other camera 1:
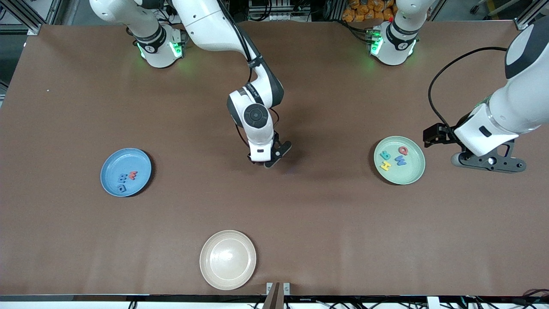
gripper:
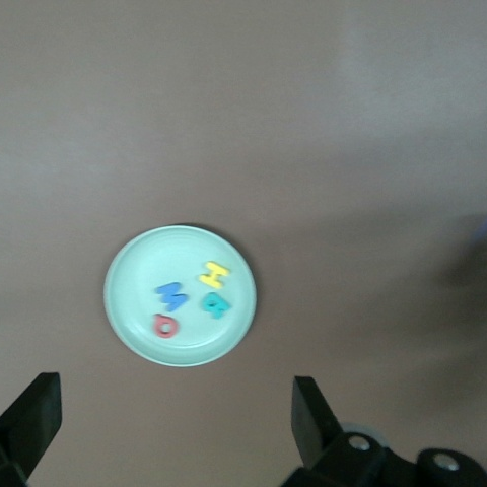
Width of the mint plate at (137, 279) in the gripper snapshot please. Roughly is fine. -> 8 inches.
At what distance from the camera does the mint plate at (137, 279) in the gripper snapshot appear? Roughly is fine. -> 21 inches.
